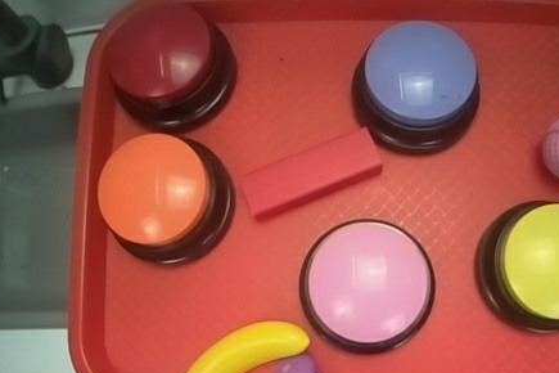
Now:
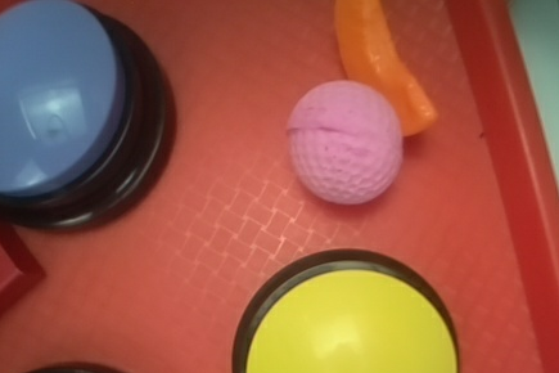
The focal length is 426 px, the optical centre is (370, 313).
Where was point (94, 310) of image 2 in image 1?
[405, 200]
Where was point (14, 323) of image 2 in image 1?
[357, 193]
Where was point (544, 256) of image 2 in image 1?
out of view
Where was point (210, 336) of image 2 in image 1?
[465, 232]
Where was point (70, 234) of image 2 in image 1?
[404, 155]
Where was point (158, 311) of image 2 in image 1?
[441, 211]
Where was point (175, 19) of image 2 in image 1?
[487, 61]
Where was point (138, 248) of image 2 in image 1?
[439, 174]
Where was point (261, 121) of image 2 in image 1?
[521, 127]
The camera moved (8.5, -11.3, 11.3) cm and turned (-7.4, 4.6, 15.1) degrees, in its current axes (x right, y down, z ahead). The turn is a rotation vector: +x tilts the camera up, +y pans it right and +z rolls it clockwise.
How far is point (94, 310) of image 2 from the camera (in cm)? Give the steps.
Match in image 1: (405, 200)
Lens distortion: too large to triangulate
Depth by eye ≈ 16.2 cm
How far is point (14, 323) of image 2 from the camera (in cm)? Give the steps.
Match in image 1: (357, 193)
Lens distortion: too large to triangulate
Depth by eye ≈ 15.8 cm
